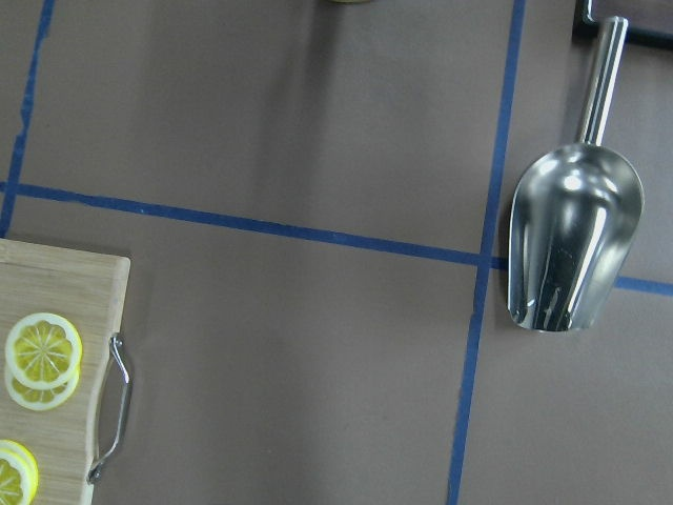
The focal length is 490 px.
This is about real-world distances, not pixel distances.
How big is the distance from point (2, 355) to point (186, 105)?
249 mm

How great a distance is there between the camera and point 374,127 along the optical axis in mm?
413

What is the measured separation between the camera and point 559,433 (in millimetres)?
397

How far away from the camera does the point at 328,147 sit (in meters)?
0.412

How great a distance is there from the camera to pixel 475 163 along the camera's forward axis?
1.348 ft

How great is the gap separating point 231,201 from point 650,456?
40.3 centimetres

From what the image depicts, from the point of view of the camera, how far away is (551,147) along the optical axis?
1.352 feet

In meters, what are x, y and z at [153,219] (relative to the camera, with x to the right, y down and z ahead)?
(-0.155, -0.026, 0.407)

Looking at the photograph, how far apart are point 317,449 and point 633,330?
0.279 m

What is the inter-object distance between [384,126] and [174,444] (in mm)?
315

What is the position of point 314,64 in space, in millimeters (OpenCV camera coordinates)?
(-20, -159, 416)

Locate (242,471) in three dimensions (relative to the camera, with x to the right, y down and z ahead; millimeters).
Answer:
(-77, 179, 395)

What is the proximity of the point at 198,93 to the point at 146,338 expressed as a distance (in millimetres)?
211

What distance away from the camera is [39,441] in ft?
1.254

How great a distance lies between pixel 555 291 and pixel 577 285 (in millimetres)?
17

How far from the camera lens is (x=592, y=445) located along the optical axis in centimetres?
39.6

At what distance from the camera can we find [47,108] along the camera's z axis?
1.356 ft

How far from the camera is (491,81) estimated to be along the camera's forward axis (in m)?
0.415
